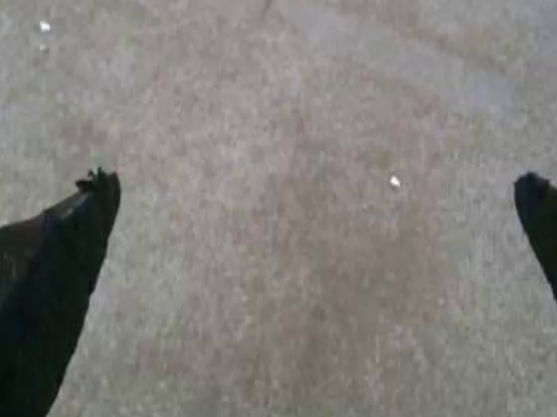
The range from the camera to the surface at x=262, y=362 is 9.3 in.
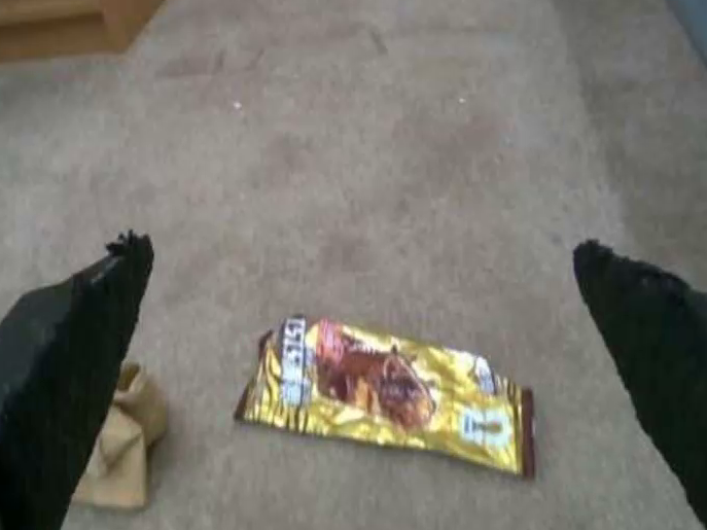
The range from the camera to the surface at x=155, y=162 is 22.9 in.
